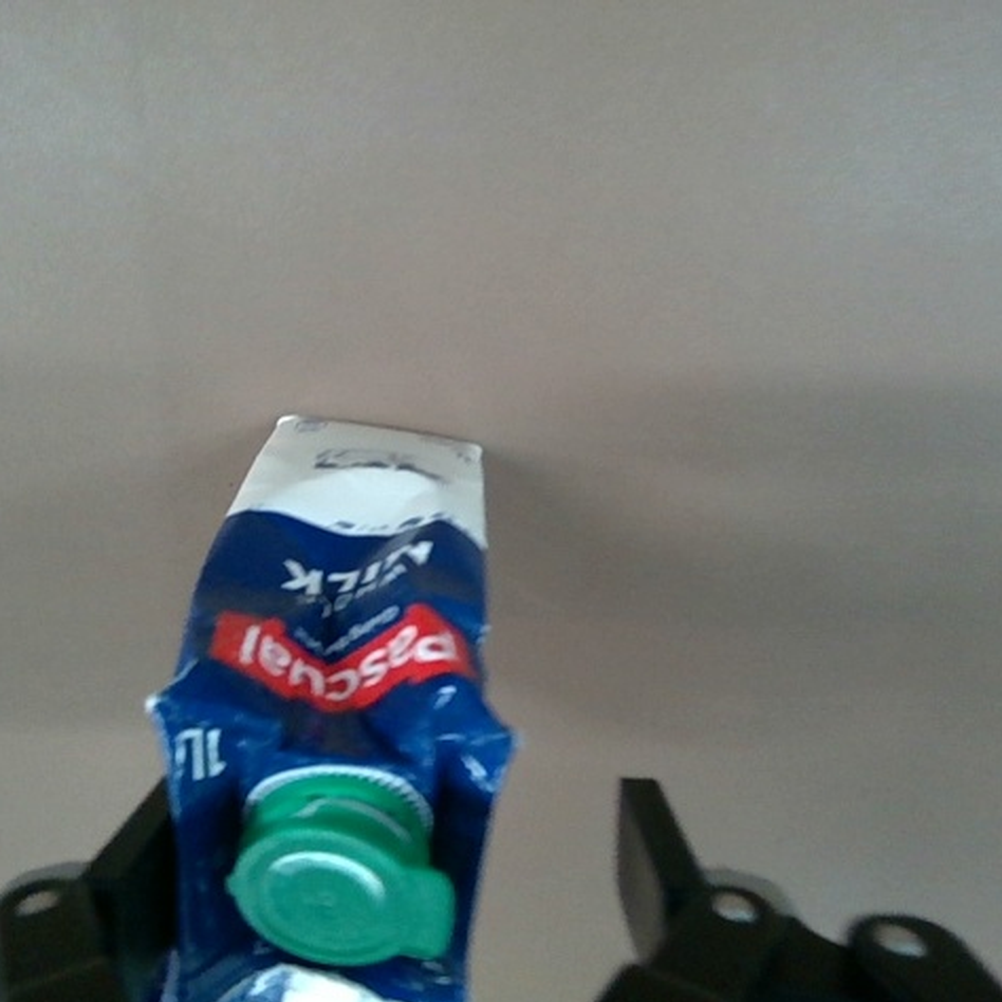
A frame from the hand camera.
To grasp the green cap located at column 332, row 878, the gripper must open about 2.9 cm.
